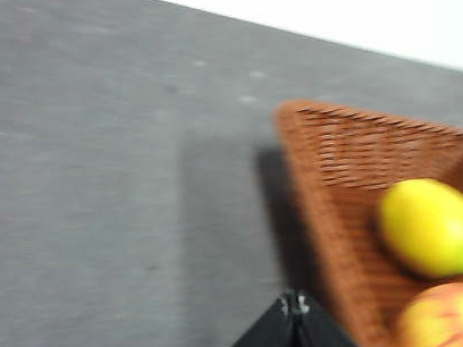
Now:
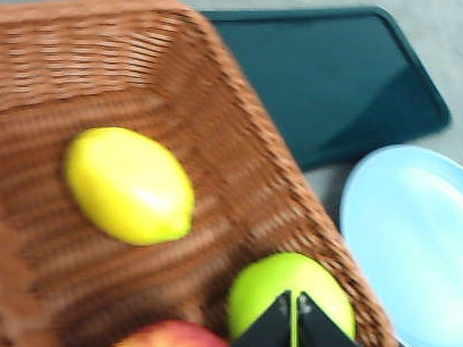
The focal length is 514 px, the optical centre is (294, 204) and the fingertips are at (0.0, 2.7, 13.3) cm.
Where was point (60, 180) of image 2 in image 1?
[372, 233]
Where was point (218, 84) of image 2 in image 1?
out of view
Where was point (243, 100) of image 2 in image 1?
out of view
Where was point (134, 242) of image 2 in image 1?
[432, 271]
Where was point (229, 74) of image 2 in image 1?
out of view
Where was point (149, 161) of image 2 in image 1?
[452, 205]
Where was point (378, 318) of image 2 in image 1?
out of view
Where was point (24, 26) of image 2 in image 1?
[364, 122]
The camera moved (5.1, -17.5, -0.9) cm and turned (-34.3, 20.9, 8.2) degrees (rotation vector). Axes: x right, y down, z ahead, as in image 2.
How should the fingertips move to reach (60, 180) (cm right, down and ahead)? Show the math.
Match in image 1: (372, 233)
Lens distortion: small
Without the rotation = (372, 233) rotated by (34.3, -20.9, -8.2) degrees = (151, -110)
Parallax in y = -110 - 180 = -290 px
Pixels from centre = -110 - 204 = -314 px
Depth = (focal length · move down - pixels from centre · move ahead) / parallax = (514 · (-17.5) - (-314) · (-0.9)) / (-290) = (-8995 - 282.6) / (-290) = -9277.6 / (-290) = 32.0 cm
Right of the camera = (x - centre x) · depth / focal length = (60 - 294) · 32.0 / 514 = -14.6 cm
Down from the camera = (y - centre y) · depth / focal length = (180 - 204) · 32.0 / 514 = -1.5 cm
Offset = (right, down, depth) - fingertips = (-14.6, -1.5, 32.0) - (0.0, 2.7, 13.3) = (-14.6, -4.2, 18.7) cm
Between the fingers? no
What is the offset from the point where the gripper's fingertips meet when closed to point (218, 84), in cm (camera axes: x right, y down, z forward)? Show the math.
Match in image 1: out of view, so can't triangulate
Estimated depth ≈ 35.4 cm
Right of the camera = (x - centre x) · depth / focal length = (218 - 294) · 35.4 / 514 = -5.2 cm
Down from the camera = (y - centre y) · depth / focal length = (84 - 204) · 35.4 / 514 = -8.3 cm
Offset = (right, down, depth) - fingertips = (-5.2, -8.3, 35.4) - (0.0, 2.7, 13.3) = (-5.2, -11.0, 22.1) cm
Between the fingers? no
